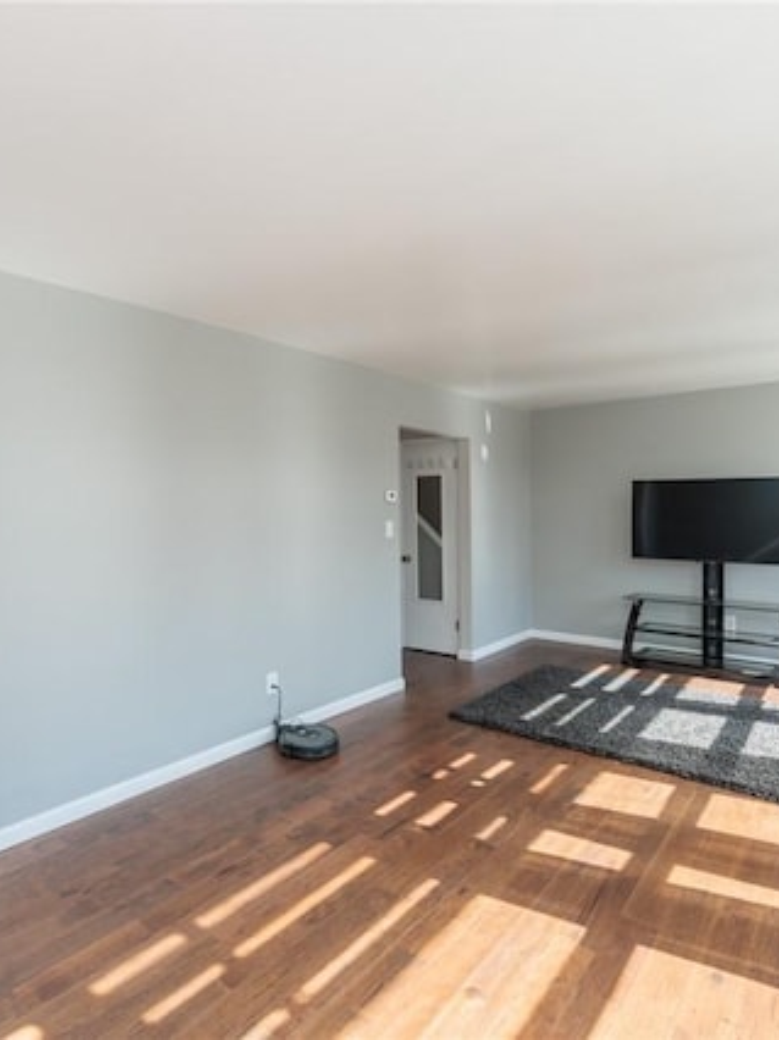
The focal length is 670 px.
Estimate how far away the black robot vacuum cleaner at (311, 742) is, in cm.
380.9
